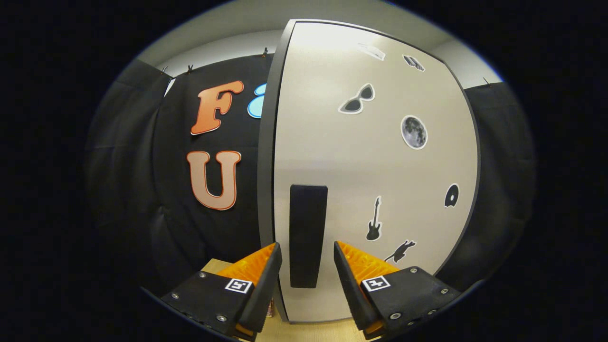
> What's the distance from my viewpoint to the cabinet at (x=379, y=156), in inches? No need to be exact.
Looks like 6 in.
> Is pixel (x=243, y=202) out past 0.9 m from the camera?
Nope.
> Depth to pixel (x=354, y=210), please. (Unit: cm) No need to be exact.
About 15 cm.
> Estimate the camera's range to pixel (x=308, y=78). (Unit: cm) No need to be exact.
The camera is 14 cm from pixel (x=308, y=78).
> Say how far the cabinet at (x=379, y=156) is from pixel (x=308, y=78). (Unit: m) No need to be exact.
Estimated: 0.13 m.
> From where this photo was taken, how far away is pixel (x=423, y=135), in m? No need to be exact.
It's 0.15 m away.
